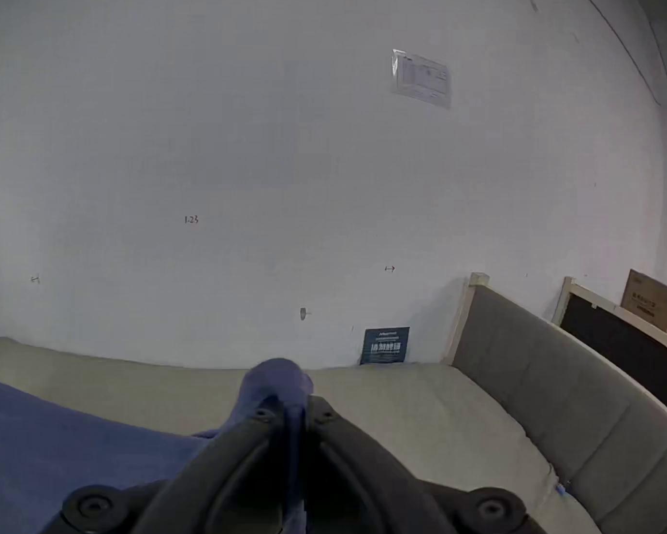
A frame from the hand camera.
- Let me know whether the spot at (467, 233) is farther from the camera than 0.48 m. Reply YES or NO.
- YES
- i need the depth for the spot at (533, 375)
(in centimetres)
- Approx. 58.9 cm
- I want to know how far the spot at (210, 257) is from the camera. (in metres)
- Approx. 0.725 m
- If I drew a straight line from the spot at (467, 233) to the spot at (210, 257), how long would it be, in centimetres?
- Approx. 84.9 cm
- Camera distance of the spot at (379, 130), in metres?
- Approx. 0.745 m
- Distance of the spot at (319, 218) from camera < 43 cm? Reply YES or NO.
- NO
